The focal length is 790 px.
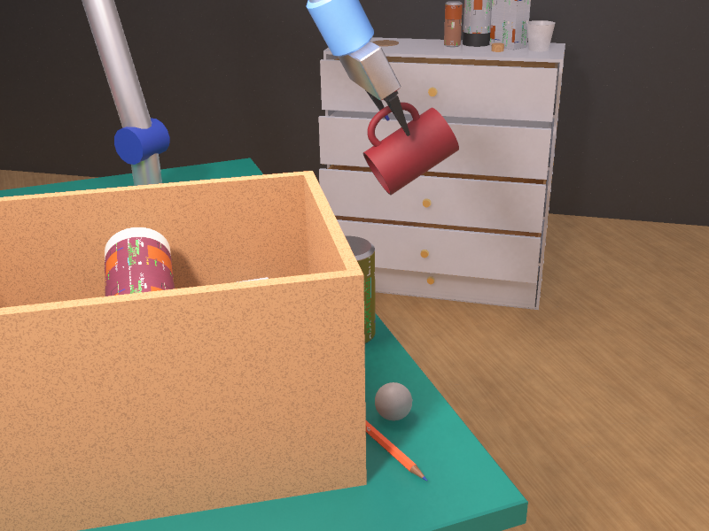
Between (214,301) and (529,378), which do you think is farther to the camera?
(529,378)

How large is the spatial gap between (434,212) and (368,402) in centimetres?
167.4

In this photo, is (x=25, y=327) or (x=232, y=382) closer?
(x=25, y=327)

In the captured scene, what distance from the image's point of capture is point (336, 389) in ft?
2.239

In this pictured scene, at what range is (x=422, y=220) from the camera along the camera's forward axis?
2.502 metres

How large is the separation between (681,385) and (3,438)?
2.061 meters

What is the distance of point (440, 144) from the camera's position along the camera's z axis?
3.329 feet

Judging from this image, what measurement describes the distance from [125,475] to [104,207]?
0.291 m

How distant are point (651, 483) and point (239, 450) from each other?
4.992 ft

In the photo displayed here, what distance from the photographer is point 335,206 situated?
2.558 m

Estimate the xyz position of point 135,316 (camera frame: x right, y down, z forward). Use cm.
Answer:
(-17.0, 4.0, 61.3)

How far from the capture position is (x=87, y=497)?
67.8 cm

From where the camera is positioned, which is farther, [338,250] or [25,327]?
[338,250]

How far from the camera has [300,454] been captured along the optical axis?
705 millimetres

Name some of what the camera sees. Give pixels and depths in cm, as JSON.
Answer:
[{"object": "pencil", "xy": [393, 450], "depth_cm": 76.6}, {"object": "mug", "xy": [410, 150], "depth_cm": 100.9}, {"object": "ball", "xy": [393, 401], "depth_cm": 80.0}]

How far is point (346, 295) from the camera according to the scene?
644 mm

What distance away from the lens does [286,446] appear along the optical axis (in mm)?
698

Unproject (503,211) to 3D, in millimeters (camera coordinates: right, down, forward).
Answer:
(457, -167, 2418)
